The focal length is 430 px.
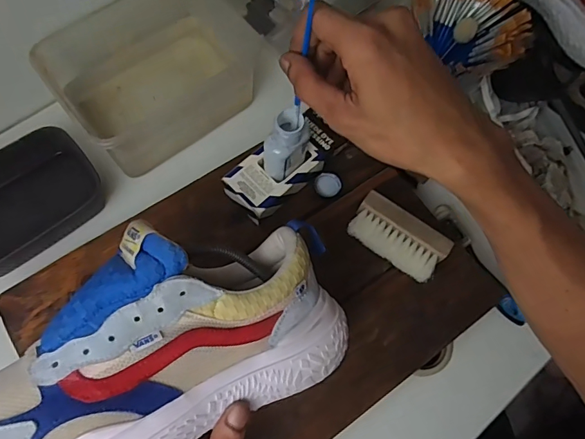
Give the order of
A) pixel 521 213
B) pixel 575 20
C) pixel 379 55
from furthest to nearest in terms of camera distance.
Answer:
pixel 575 20 → pixel 521 213 → pixel 379 55

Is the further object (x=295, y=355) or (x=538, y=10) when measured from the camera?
(x=538, y=10)

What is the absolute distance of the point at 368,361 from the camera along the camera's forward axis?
1.347 feet

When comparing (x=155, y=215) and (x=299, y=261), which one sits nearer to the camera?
(x=299, y=261)

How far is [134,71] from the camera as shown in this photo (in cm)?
53.1

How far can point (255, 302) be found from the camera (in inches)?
11.91

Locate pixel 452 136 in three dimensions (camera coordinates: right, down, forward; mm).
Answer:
(95, -49, 259)

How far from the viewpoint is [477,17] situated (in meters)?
0.468

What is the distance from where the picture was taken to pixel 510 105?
0.561 m

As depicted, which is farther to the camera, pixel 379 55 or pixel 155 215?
pixel 155 215

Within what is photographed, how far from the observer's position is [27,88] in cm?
47.4

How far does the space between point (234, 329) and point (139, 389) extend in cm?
7.1

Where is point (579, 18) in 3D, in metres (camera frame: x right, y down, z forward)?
(0.310, -0.217, 0.477)

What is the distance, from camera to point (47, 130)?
46.5 centimetres

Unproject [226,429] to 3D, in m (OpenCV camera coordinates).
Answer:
(-0.044, 0.139, 0.282)

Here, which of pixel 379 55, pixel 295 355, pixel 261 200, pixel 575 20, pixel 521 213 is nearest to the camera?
pixel 379 55

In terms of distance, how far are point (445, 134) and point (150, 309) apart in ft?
0.697

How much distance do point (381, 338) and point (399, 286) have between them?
0.055m

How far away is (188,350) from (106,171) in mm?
304

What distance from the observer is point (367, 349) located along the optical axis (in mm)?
414

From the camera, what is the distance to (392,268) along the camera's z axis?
44.0 cm

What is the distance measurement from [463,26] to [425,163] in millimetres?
278

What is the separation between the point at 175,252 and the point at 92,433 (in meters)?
0.114
